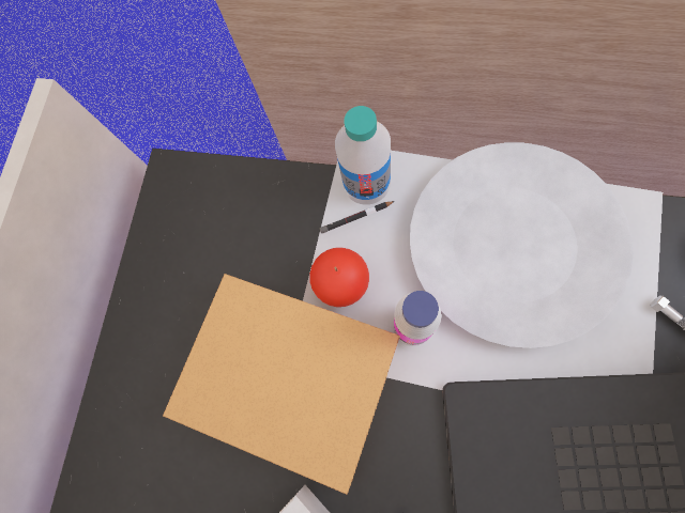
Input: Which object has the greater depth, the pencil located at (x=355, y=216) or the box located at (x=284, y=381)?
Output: I think the pencil.
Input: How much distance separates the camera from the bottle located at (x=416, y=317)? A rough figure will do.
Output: The depth is 15 inches.
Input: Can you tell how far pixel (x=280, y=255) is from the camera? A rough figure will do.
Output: Roughly 21 inches from the viewpoint.
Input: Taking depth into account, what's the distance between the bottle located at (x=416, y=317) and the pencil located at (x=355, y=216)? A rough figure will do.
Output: About 7 inches, straight-line.
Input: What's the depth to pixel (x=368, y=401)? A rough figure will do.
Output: Estimated at 18 inches.
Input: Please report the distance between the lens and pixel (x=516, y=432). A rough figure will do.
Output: I'd say 18 inches.
